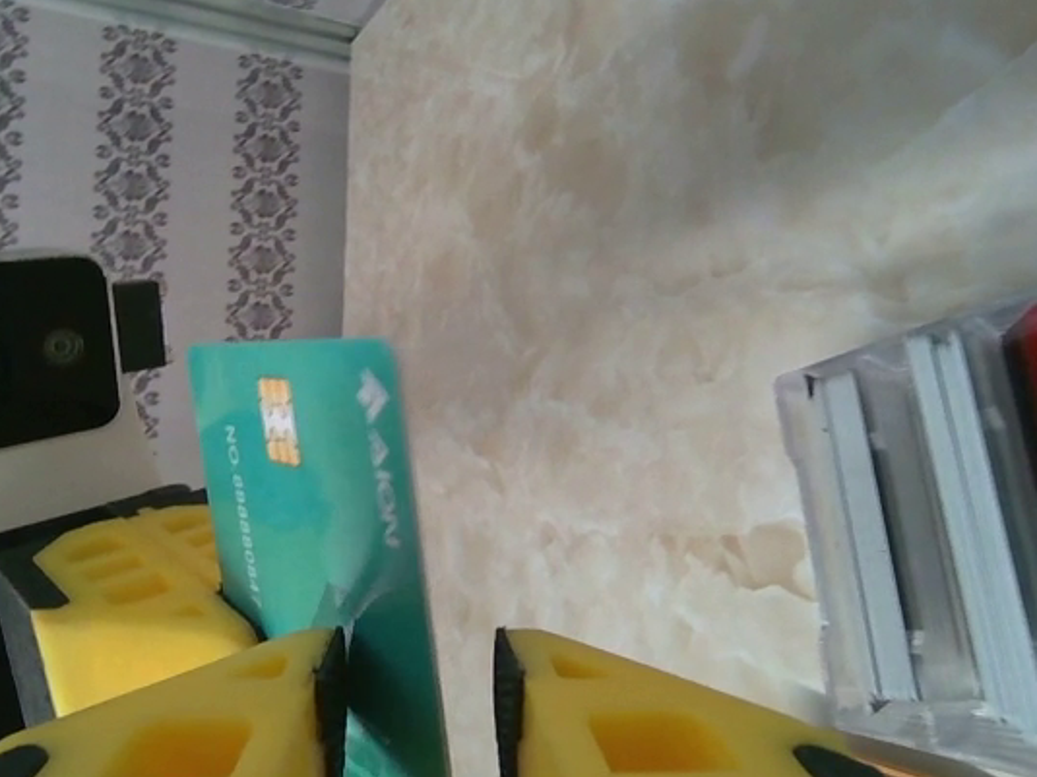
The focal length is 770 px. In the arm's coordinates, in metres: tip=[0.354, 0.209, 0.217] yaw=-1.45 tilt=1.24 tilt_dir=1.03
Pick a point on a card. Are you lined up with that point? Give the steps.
Card: at (311, 467)
Going straight down, the gripper lands at: (422, 666)
Offset right in the picture: about 0.000 m
Offset up in the picture: about 0.024 m
Picture right, in the arm's axes = (cos(yaw), sin(yaw)) = (cos(-1.45), sin(-1.45)) = (0.121, -0.993)
Picture up, in the arm's axes = (-sin(yaw), cos(yaw)) = (0.993, 0.121)
Move = offset right * picture right + offset up * picture up = 0.000 * (0.121, -0.993) + 0.024 * (0.993, 0.121) = (0.024, 0.003) m
Target = tip + move = (0.354, 0.209) + (0.024, 0.003) = (0.378, 0.212) m
Length of the move = sqrt(0.024^2 + 0.003^2) = 0.024 m
Lined up (within 0.02 m)? 0.024 >= 0.02, so no
